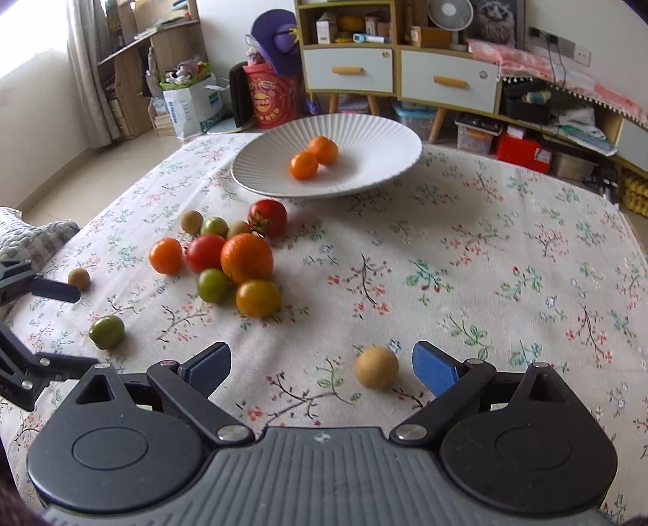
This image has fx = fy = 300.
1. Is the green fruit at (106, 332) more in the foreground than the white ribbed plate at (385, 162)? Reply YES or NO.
YES
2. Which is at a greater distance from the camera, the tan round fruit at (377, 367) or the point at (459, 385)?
the tan round fruit at (377, 367)
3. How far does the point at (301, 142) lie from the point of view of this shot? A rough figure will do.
around 14 inches
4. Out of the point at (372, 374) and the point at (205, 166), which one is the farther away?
the point at (205, 166)
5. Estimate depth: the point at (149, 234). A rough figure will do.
around 12 inches
